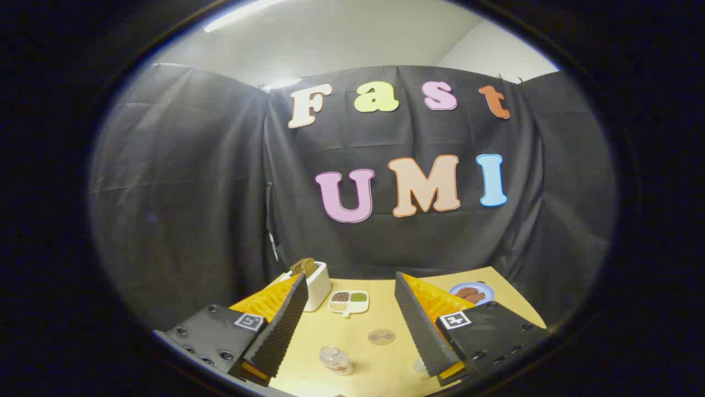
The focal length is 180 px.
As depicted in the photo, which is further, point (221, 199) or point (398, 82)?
point (398, 82)

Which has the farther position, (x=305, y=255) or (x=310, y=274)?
(x=305, y=255)

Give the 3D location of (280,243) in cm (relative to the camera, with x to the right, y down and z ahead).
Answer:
(-43.7, 24.9, 94.0)

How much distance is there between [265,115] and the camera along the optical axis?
0.884m

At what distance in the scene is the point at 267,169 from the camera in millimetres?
902

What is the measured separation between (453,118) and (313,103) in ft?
2.506

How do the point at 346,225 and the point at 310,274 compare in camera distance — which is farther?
the point at 346,225

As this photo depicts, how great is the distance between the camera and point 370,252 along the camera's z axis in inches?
34.23

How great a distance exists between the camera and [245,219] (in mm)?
785

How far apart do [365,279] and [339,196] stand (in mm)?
521

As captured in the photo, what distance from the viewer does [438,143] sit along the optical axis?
76.0cm

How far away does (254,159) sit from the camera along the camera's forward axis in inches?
33.20

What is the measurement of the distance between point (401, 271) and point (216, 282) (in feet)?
2.989

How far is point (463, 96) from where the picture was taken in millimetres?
697

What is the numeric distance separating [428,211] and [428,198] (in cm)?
7.1

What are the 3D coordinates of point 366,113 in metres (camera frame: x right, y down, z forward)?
(0.047, -0.532, 0.797)

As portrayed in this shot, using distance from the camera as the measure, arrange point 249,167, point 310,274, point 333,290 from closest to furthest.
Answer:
point 310,274 → point 333,290 → point 249,167

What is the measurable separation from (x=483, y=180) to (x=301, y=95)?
1154mm

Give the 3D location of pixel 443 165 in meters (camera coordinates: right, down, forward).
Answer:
(0.403, -0.215, 0.762)

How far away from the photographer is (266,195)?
90.1 centimetres

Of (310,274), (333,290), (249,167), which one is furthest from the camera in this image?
(249,167)

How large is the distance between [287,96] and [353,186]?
80.2cm

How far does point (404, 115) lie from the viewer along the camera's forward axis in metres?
0.764
